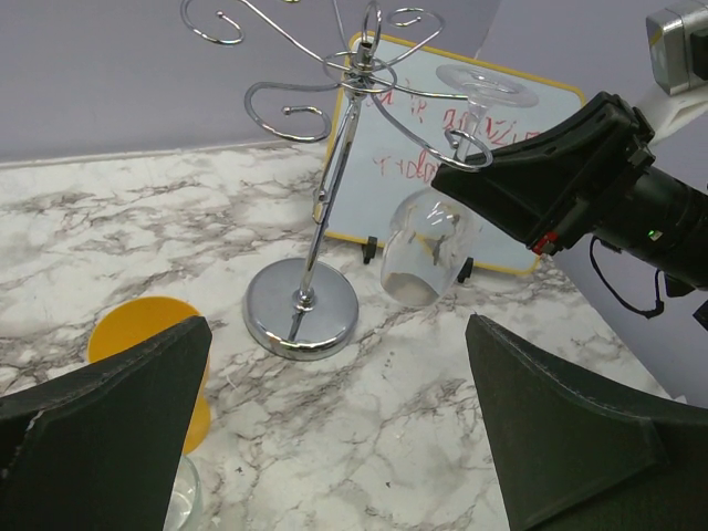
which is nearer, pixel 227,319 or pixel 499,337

pixel 499,337

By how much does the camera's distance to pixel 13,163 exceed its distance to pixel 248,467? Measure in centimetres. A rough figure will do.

17

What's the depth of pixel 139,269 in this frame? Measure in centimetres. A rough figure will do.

54

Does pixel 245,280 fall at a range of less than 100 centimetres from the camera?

yes

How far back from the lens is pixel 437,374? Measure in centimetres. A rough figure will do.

55

